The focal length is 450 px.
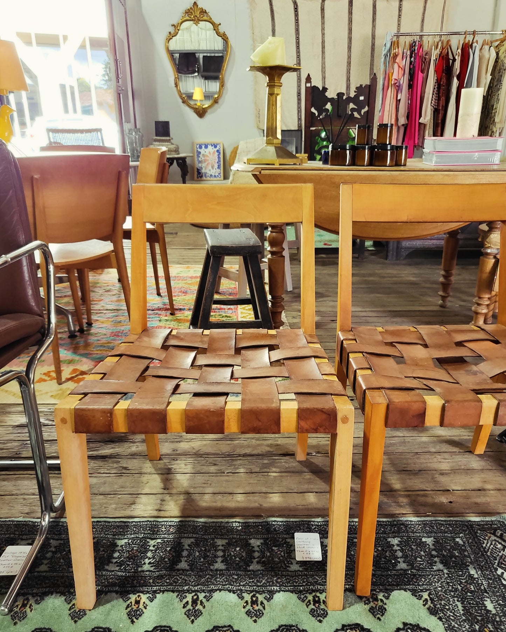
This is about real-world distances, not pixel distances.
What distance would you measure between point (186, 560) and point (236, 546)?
0.40 feet

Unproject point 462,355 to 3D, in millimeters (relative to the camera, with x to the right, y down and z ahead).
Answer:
(471, 90, 1019)

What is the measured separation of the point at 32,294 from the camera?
3.54ft

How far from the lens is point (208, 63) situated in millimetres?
5629

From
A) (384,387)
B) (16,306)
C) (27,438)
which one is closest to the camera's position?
(384,387)

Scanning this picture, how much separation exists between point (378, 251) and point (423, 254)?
1.29 ft

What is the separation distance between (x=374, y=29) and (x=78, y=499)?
241 inches

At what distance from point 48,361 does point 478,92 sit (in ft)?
7.01

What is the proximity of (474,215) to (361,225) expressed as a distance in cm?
88

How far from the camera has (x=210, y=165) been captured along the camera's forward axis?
19.6 feet

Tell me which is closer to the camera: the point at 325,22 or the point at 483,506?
the point at 483,506

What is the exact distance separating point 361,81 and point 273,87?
438 centimetres

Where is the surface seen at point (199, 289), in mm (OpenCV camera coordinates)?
(-212, -103, 1777)

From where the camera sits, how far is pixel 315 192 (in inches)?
65.5

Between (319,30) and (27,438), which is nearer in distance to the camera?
(27,438)

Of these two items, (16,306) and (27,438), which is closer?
(16,306)

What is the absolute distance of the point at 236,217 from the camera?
3.81 feet

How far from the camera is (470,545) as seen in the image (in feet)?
3.54

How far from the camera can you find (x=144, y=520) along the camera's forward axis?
3.80 feet

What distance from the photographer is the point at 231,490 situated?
4.17 feet

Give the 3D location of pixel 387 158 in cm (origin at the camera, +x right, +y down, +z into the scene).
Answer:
(52, -61, 175)

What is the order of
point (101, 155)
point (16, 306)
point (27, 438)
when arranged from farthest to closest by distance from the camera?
point (101, 155) → point (27, 438) → point (16, 306)

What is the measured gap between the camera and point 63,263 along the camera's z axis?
1.90 meters
